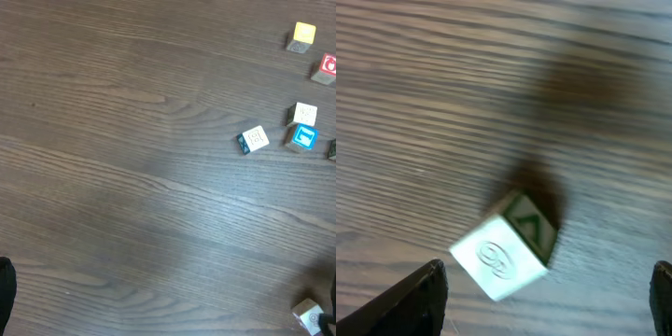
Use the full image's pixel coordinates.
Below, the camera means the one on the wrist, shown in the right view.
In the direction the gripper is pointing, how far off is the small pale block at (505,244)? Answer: Looking down the gripper's axis, the fingertips are behind the small pale block at (505,244) by 2.0 centimeters.
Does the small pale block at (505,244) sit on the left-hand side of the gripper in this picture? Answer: Yes
